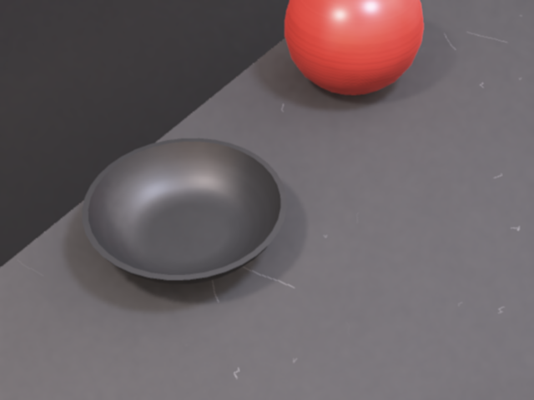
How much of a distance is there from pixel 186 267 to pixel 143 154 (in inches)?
2.82

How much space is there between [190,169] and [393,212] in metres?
0.11

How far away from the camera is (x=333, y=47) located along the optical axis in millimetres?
459

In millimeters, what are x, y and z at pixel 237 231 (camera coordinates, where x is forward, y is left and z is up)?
(416, 15, -16)

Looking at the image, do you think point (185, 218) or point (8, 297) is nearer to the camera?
point (8, 297)

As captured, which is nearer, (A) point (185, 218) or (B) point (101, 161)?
(A) point (185, 218)

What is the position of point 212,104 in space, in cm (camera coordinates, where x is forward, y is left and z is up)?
(50.1, 3.4, 6.0)

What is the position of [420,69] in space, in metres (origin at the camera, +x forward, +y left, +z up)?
(0.527, -0.101, 0.086)

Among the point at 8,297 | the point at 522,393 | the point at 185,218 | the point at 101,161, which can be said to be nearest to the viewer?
the point at 522,393

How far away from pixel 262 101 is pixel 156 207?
4.50 inches

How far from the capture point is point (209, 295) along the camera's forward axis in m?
0.39

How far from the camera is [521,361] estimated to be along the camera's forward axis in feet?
1.19

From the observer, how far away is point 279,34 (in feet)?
2.77

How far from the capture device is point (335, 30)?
45.5cm

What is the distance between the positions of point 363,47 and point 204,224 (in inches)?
5.41

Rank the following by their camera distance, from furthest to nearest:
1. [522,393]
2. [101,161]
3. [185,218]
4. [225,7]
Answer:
[225,7]
[101,161]
[185,218]
[522,393]

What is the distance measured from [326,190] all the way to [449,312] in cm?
10.1

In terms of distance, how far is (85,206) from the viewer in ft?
1.31

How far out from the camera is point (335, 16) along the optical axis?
45.4 centimetres

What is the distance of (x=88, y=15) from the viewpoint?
595mm

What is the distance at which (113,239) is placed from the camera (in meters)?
0.40
